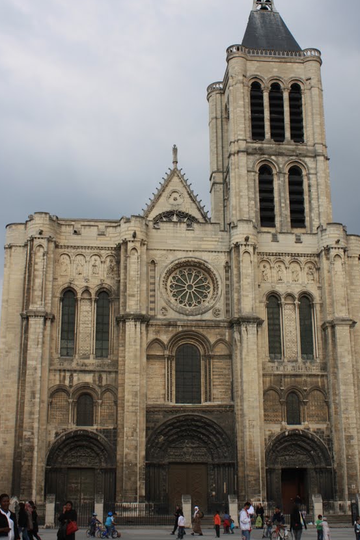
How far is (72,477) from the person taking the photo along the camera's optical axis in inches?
1391

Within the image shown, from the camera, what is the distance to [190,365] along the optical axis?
3770 centimetres

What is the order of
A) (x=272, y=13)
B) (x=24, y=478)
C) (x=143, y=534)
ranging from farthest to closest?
(x=272, y=13) → (x=24, y=478) → (x=143, y=534)

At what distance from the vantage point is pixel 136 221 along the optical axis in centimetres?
3796

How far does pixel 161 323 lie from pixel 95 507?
10.2 m

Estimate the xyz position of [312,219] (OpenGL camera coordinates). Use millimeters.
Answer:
(7754, 2946, -42277)

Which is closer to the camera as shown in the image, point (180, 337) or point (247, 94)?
point (180, 337)

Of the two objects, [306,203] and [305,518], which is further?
[306,203]

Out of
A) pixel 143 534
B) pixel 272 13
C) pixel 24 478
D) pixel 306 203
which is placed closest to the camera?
pixel 143 534

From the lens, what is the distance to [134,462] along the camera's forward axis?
34.2 metres

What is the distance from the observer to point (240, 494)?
3470 cm

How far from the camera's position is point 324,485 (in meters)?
36.2

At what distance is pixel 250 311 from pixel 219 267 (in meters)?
3.44

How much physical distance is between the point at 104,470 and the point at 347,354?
1359 cm

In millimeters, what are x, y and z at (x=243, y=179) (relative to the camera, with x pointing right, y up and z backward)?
(3711, 5245, -42125)

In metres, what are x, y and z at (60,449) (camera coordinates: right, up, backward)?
(-5.76, -8.67, -35.17)

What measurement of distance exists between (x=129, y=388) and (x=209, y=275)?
805 cm

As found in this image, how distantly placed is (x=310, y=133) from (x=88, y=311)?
1785 cm

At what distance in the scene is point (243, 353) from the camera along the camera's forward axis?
3630 cm

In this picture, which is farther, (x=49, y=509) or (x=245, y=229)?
(x=245, y=229)

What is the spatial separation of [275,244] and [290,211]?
12.8ft

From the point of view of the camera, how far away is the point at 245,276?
124 ft

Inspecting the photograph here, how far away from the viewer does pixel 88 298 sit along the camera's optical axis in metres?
37.9
